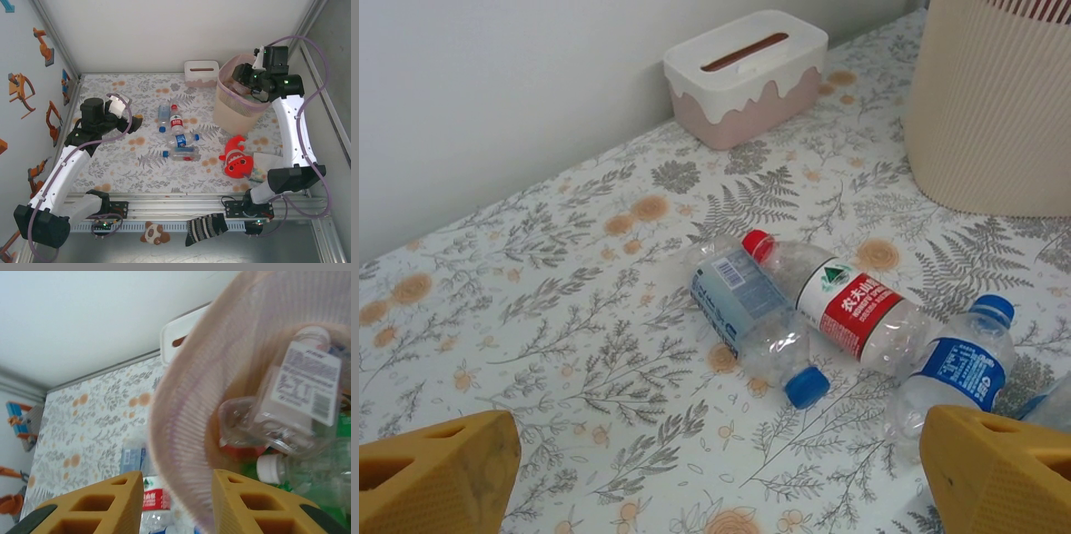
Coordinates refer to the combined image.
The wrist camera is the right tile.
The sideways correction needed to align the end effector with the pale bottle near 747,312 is 0.025 meters to the right.
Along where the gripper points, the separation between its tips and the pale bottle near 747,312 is 0.231 meters.
